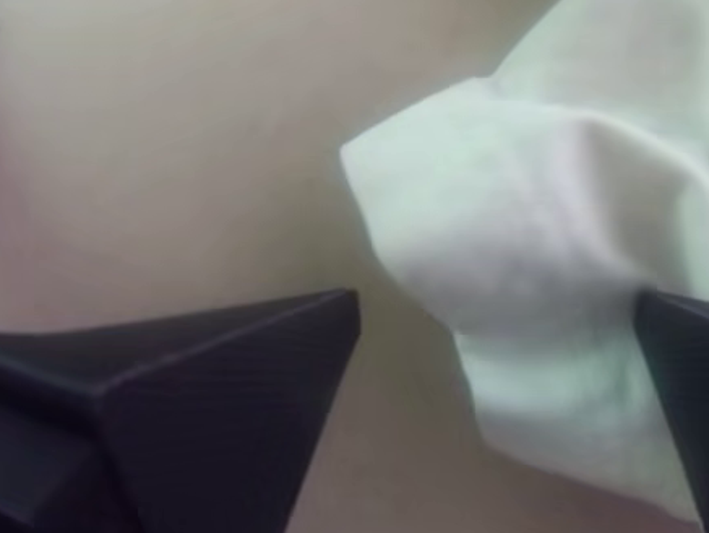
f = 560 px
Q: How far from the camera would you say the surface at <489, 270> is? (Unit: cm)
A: approximately 10.7cm
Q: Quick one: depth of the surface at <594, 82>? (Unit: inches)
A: approximately 4.7in
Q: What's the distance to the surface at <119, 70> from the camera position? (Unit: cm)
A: approximately 16.9cm
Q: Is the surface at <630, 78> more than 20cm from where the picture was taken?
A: no
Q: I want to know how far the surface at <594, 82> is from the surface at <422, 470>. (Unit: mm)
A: approximately 110mm
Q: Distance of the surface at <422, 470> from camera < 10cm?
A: no
